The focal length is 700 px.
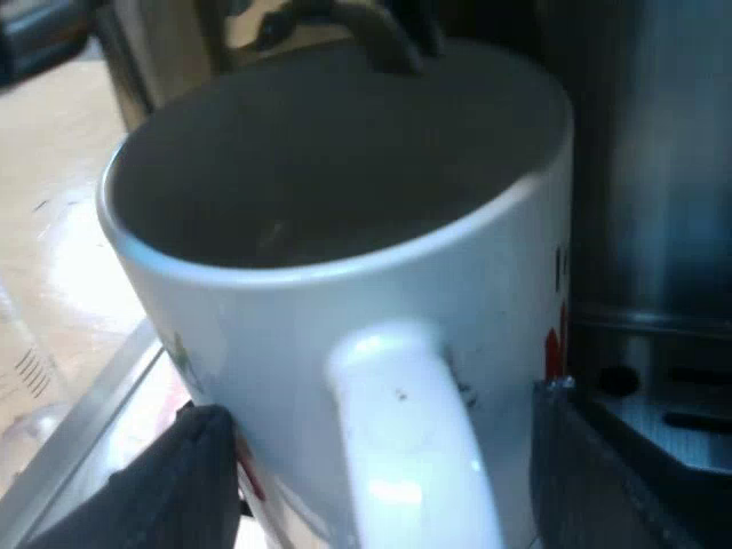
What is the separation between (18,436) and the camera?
0.260m

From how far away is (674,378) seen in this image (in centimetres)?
19.2

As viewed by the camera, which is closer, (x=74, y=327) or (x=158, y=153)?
(x=158, y=153)

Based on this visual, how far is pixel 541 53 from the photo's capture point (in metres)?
0.156

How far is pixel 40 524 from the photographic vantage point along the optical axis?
0.195 meters

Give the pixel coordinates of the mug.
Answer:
(343, 309)

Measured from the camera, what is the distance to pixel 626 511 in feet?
0.275

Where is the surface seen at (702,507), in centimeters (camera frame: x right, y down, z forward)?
(3.5, 2.4, 7.5)

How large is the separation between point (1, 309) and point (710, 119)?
0.343m

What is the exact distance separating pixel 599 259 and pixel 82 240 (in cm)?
31.3

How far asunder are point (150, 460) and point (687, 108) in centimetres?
13.3

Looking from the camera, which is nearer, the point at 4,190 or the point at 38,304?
the point at 38,304

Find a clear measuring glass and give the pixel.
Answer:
(25,378)

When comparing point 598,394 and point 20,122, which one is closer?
point 598,394

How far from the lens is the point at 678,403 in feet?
0.612

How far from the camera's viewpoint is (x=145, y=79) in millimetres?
189

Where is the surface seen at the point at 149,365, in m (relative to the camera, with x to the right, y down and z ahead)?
(-0.077, 0.027, 0.238)

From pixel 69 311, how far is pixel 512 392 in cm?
29.7

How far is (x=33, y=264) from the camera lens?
0.393 m
